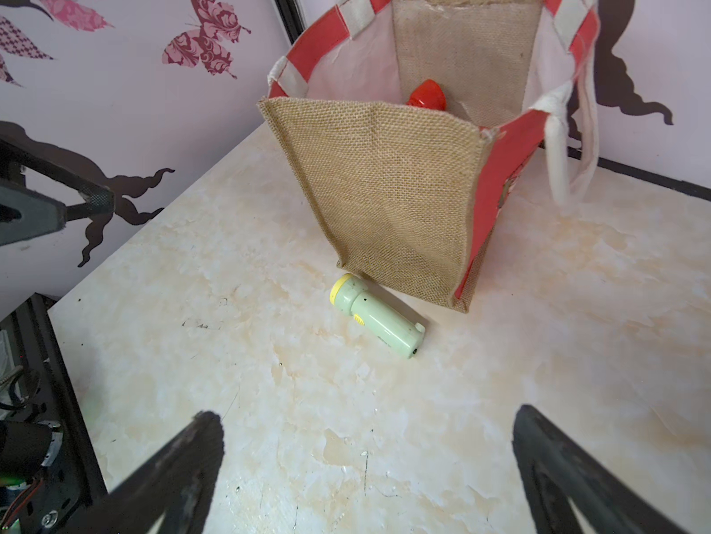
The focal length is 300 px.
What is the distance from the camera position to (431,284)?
364 mm

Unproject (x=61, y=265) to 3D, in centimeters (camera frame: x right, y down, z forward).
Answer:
(-57.0, -0.3, 60.5)

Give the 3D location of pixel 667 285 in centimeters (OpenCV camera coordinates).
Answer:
(34.6, 1.8, 31.7)

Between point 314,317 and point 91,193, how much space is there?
0.26 m

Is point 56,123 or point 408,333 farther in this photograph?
point 56,123

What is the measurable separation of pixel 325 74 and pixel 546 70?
22.5cm

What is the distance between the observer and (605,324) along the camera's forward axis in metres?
0.32

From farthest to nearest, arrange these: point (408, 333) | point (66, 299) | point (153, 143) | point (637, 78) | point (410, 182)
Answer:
point (153, 143) → point (66, 299) → point (637, 78) → point (408, 333) → point (410, 182)

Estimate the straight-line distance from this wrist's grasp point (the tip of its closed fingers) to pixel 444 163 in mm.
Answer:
177

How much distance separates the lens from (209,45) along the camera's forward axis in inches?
23.46

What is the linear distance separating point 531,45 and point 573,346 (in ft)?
1.00

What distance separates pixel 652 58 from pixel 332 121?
1.352 feet

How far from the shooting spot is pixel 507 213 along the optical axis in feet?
1.34

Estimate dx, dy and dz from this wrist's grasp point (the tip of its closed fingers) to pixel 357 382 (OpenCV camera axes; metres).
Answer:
(-0.002, 0.078, 0.261)

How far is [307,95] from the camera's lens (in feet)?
0.98

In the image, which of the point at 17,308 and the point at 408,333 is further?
the point at 17,308

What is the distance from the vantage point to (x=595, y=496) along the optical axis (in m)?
0.07

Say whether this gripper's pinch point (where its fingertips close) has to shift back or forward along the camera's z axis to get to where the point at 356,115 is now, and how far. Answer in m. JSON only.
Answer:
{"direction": "forward", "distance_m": 0.121}

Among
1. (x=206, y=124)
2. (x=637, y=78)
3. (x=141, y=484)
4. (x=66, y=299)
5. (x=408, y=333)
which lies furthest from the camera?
(x=206, y=124)

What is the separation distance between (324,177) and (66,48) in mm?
509

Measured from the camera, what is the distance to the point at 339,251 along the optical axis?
0.39m

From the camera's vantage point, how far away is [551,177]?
0.20m

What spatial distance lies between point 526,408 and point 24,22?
0.72 meters

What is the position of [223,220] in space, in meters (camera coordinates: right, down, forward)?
(-0.240, -0.081, 0.555)

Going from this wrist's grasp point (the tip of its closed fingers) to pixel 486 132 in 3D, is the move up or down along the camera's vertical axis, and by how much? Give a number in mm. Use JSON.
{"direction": "up", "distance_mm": 119}

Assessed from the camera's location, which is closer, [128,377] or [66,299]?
[128,377]

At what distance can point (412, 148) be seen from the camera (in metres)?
0.22
